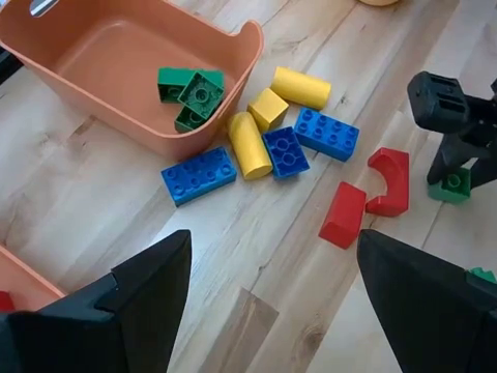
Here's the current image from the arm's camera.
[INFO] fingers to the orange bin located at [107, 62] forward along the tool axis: 0.289m
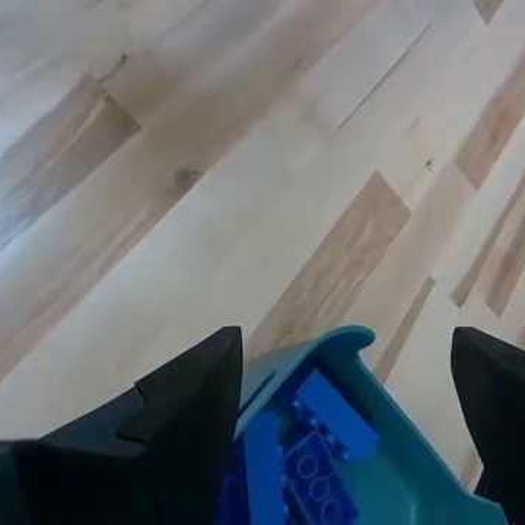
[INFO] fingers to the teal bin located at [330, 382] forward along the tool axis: 0.142m
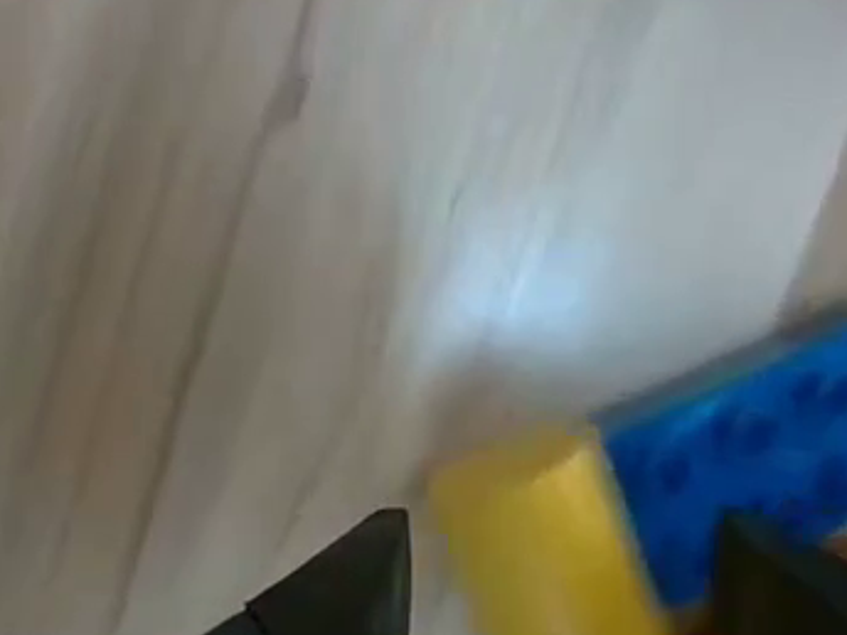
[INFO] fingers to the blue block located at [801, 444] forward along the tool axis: 0.028m
